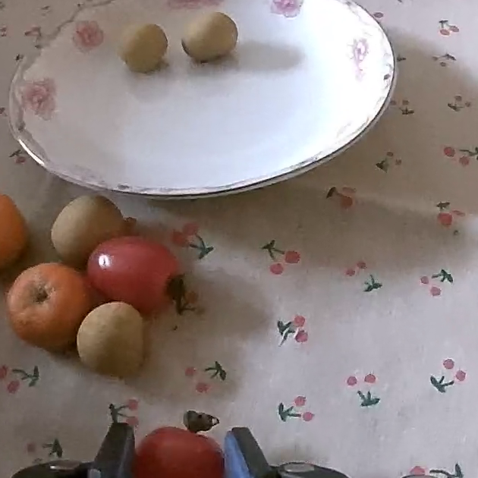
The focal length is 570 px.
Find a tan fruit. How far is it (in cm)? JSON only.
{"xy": [110, 341], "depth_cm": 19.6}
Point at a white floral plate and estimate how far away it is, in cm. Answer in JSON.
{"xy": [304, 84], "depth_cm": 26.5}
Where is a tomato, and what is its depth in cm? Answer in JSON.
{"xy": [177, 464], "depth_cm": 13.2}
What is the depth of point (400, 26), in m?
0.292
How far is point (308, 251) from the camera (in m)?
0.223
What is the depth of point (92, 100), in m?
0.281
